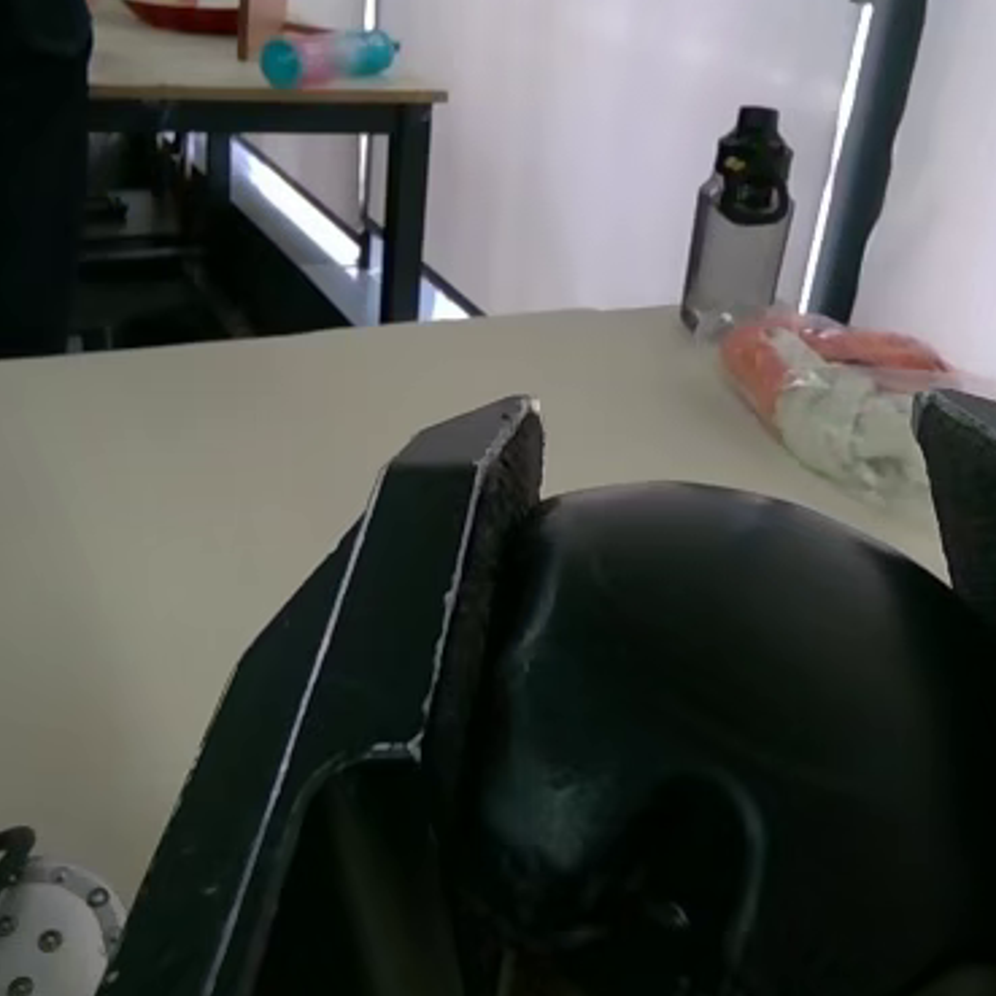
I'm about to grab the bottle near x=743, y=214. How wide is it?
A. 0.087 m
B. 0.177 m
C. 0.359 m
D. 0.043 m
A

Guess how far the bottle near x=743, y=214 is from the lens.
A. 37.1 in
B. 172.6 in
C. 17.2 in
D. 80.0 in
A

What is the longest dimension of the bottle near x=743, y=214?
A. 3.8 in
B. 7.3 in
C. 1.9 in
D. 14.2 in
B

